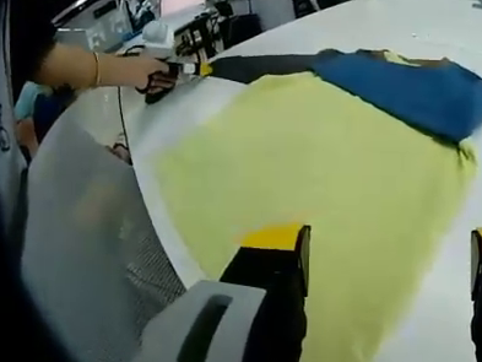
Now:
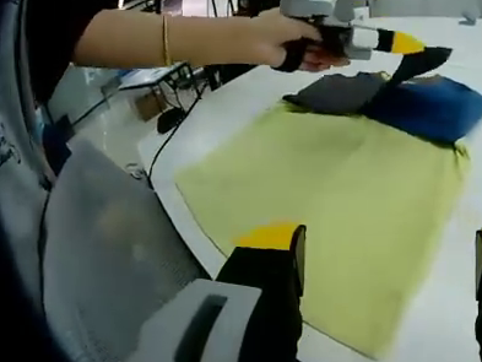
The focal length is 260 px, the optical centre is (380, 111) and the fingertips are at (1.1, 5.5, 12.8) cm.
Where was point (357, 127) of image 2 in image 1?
[355, 112]
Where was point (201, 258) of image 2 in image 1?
[166, 245]
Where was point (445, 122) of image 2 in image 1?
[451, 115]
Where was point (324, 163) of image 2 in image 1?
[318, 151]
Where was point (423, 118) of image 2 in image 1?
[427, 108]
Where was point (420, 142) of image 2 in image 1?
[422, 136]
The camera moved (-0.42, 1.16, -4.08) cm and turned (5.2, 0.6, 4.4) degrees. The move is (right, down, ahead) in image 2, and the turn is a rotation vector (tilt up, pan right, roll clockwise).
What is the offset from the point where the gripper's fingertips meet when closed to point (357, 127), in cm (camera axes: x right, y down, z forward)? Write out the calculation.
In image 1: (355, 112)
Lens distortion: small
With the camera's turn undone = (355, 112) rotated by (-5.2, -0.6, -4.4) degrees = (353, 138)
Disparity in y = 138 - 127 = 11 px
Pixels from centre = 138 - 111 = 27 px
Depth = (focal length * move down - pixels from centre * move ahead) / disparity = (260 * 1.16 - 27 * (-4.08)) / 11 = (301.6 - (-110.16)) / 11 = 411.76 / 11 = 37.4 cm
Right of the camera = (x - centre x) * depth / focal length = (357 - 380) * 37.4 / 260 = -3.3 cm
Down from the camera = (y - centre y) * depth / focal length = (127 - 111) * 37.4 / 260 = 2.3 cm
Offset = (right, down, depth) - fingertips = (-3.3, 2.3, 37.4) - (1.1, 5.5, 12.8) = (-4.4, -3.2, 24.6) cm
If I closed now, would that point be between the fingertips? no
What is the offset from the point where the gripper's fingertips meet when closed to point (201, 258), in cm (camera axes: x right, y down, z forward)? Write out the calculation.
In image 1: (166, 245)
Lens distortion: too large to triangulate
Depth: about 19.3 cm
Right of the camera: about -18.9 cm
Down from the camera: about 15.5 cm
Offset = (right, down, depth) - fingertips = (-18.9, 15.5, 19.3) - (1.1, 5.5, 12.8) = (-20.0, 10.0, 6.5) cm
If I closed now, would that point be between the fingertips? no
